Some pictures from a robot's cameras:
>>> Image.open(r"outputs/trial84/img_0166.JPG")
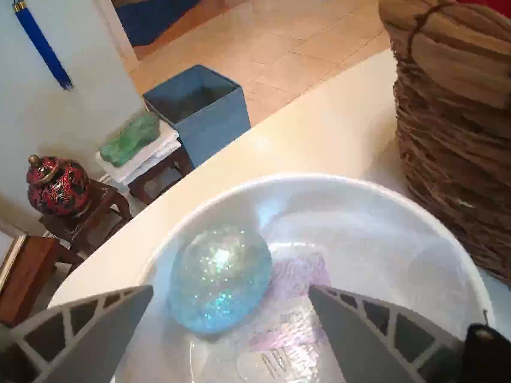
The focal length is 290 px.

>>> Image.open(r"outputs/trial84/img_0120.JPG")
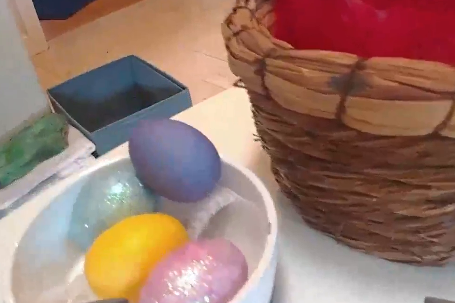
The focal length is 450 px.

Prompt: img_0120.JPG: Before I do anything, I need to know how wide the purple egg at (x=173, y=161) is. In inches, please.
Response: Around 2.0 inches

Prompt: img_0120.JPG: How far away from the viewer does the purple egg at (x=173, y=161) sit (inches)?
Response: Around 9.1 inches

